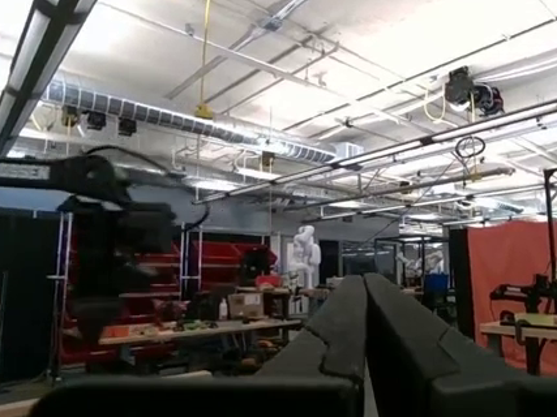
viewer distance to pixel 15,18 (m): 2.96
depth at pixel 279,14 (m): 2.83
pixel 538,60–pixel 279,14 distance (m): 2.15
